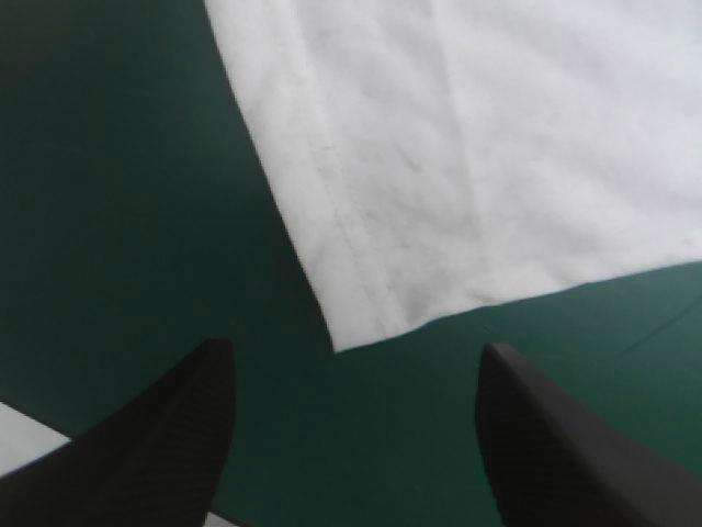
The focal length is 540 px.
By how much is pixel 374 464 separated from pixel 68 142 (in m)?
0.136

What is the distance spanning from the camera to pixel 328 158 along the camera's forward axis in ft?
0.475

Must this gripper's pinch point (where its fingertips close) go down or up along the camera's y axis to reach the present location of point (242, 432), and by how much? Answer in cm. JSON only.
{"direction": "down", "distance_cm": 3.2}

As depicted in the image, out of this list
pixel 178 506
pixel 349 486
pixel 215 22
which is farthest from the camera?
pixel 349 486

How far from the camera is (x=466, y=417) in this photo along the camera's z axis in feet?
0.564

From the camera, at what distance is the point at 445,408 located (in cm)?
17.1

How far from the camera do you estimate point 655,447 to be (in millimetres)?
171

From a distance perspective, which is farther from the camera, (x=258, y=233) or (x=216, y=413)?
(x=258, y=233)

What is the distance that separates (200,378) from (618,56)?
0.395 ft

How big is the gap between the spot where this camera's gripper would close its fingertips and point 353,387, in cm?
5.1

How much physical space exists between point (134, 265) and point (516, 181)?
11.1cm

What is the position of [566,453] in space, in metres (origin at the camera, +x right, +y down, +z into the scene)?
(0.031, 0.031, 0.078)

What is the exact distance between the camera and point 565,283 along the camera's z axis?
0.502 ft

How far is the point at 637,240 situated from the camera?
147 millimetres

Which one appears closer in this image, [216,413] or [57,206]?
[216,413]

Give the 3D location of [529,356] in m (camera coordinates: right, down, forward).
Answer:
(0.054, 0.035, 0.163)

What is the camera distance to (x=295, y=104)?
0.460 ft

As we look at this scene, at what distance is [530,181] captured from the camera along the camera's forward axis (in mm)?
143

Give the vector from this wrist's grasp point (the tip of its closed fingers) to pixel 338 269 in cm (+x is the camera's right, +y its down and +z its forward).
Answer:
(-0.5, -2.3, 3.4)

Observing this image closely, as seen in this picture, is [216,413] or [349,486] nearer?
[216,413]

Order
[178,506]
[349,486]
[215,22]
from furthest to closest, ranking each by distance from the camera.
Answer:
[349,486]
[215,22]
[178,506]

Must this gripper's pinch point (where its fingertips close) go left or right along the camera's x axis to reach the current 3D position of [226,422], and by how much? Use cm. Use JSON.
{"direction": "left", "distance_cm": 2.7}

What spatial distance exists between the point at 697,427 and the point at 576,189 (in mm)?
89

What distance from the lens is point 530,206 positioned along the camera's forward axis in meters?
0.145

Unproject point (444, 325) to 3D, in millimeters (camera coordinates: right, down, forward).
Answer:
(28, 26, 161)

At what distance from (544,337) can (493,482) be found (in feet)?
0.200
